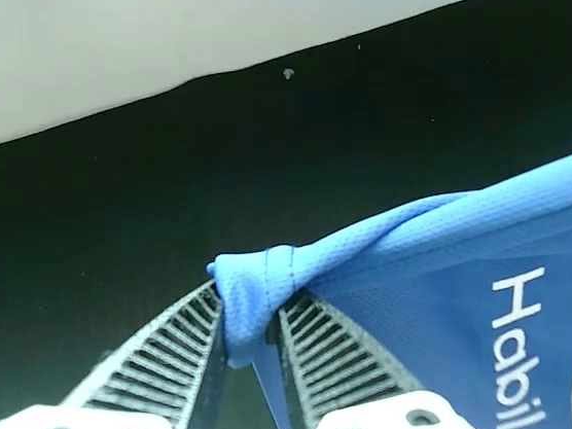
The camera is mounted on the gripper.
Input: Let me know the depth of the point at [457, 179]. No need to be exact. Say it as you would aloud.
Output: thirty-one centimetres
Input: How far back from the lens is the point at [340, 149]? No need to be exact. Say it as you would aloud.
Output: thirty-five centimetres
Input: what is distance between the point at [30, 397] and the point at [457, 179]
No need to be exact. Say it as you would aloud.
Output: thirty-three centimetres
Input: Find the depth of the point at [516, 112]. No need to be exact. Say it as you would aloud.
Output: thirty-two centimetres
